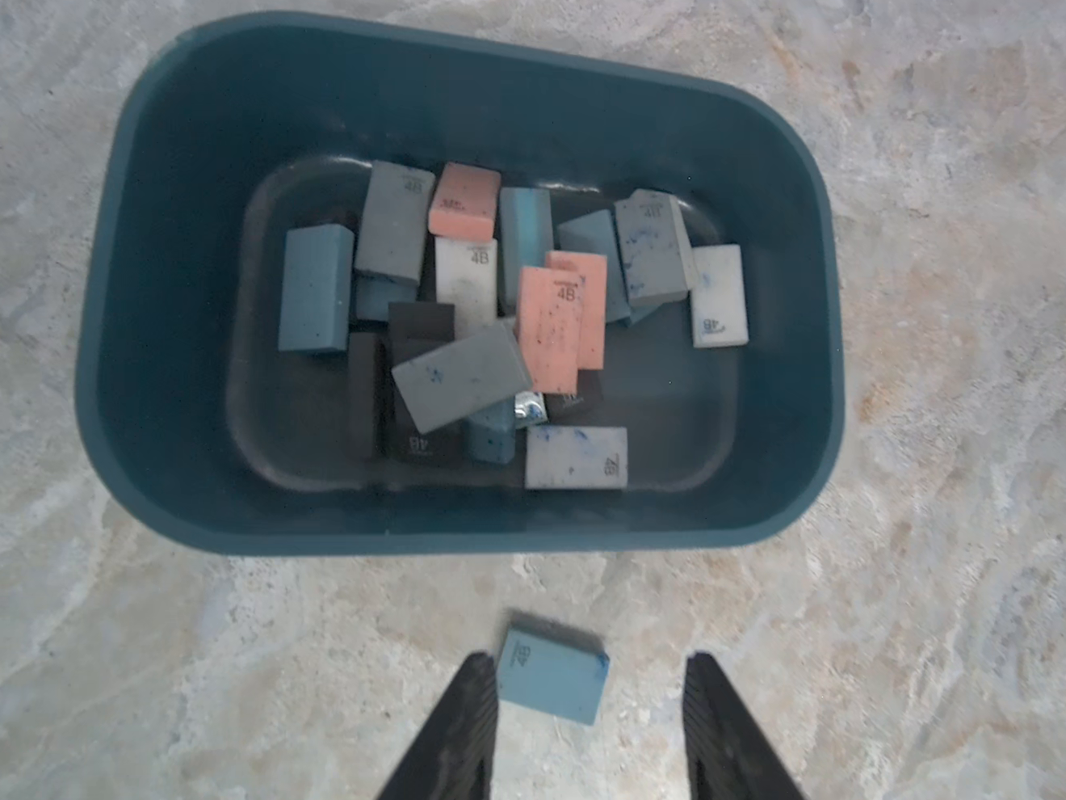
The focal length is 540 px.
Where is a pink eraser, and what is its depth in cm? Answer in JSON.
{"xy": [461, 214], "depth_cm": 21.3}
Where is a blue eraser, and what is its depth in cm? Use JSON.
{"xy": [552, 679], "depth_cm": 22.3}
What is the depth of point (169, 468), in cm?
16.8
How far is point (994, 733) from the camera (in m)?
0.266
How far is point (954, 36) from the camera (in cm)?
33.5
